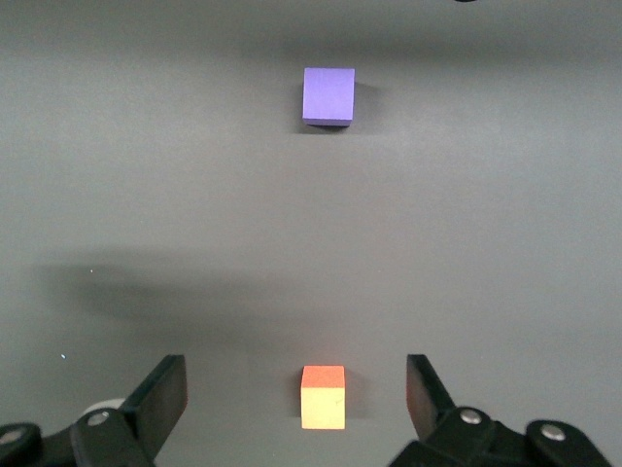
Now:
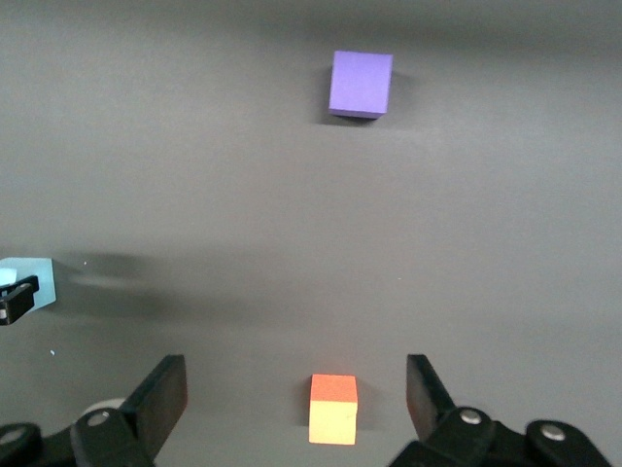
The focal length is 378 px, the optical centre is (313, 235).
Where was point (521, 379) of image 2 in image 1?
[501, 363]
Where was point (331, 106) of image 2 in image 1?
[305, 116]
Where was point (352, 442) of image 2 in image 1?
[342, 426]
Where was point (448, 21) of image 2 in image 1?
[406, 37]
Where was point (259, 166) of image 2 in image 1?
[245, 174]
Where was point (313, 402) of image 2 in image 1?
[303, 389]
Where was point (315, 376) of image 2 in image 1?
[306, 367]
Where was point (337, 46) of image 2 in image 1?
[309, 64]
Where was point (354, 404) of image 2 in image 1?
[342, 389]
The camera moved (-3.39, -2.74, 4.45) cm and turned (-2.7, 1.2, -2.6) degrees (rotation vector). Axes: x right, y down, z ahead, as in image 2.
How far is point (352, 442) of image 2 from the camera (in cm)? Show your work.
Same point in image 1: (342, 426)
Lens distortion: small
Corrected for the turn = (342, 426) rotated by (2.7, -1.2, 2.6) degrees = (325, 405)
Parallax in y = 405 - 442 = -37 px
Pixels from centre = 405 - 235 = 170 px
Depth = (focal length * move down - pixels from centre * move ahead) / parallax = (378 * (-2.74) - 170 * 4.45) / (-37) = (-1035.72 - 756.5) / (-37) = -1792.22 / (-37) = 48.4 cm
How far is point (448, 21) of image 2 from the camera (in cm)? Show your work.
Same point in image 1: (406, 37)
Lens distortion: small
Corrected for the turn = (406, 37) rotated by (2.7, -1.2, 2.6) degrees = (409, 19)
Parallax in x = 409 - 448 = -39 px
Pixels from centre = 409 - 313 = 96 px
Depth = (focal length * move right - pixels from centre * move ahead) / parallax = (378 * (-3.39) - 96 * 4.45) / (-39) = (-1281.42 - 427.2) / (-39) = -1708.62 / (-39) = 43.8 cm
